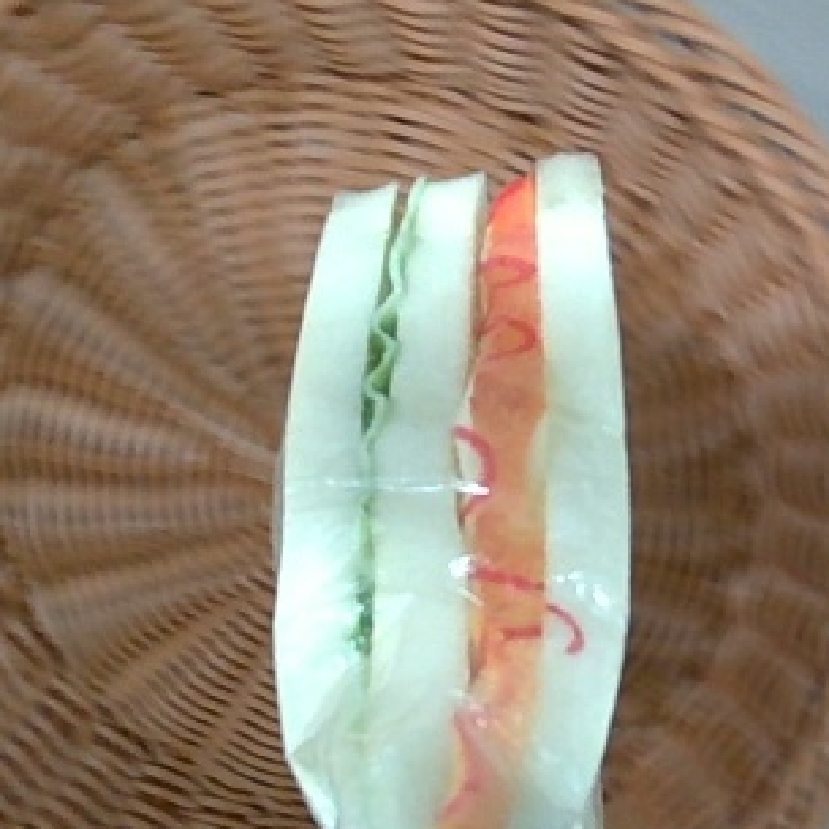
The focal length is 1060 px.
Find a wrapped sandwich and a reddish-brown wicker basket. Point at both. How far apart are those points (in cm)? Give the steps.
Wrapped sandwich: at (455, 555), depth ≈ 13.7 cm
Reddish-brown wicker basket: at (6, 365), depth ≈ 29.6 cm
Gap across the image ≈ 14.4 cm
Depth gap = 29.6 - 13.7 = 15.9 cm
Straight-line distance = √(gap across the image² + depth gap²) = √(14.4² + 15.9²) = 21.5 cm
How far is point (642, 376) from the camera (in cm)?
28.3
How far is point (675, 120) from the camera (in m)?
0.232
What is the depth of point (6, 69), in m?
0.243
